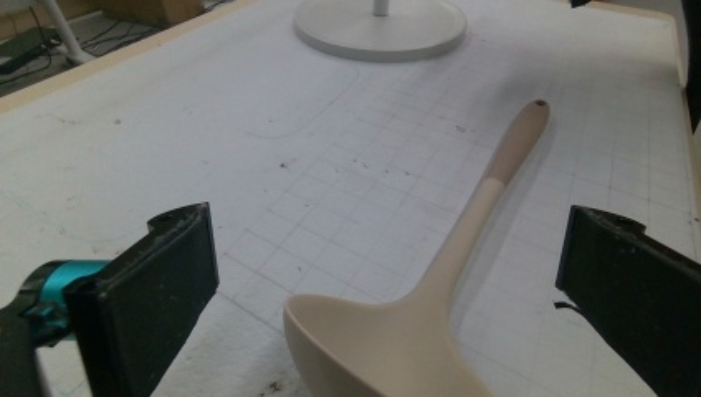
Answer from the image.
The camera sees the surface at x=415, y=129 at a depth of 29.6 cm.
The straight-line distance between the bowl seen at x=389, y=348 and the surface at x=424, y=129 is 18.9 cm.
A straight line from the surface at x=22, y=50 to the surface at x=645, y=177 would be 222.4 cm long.
The estimated distance from the surface at x=437, y=334 to the surface at x=98, y=96 is 35.1 cm.
The surface at x=424, y=129 appears at a camera distance of 29.6 cm.
Taking depth into account, the surface at x=415, y=129 and the surface at x=534, y=258 are 14.0 cm apart.
The camera is separated from the bowl seen at x=389, y=348 by 16.0 cm.
The distance from the camera to the surface at x=437, y=334 is 16.5 cm.
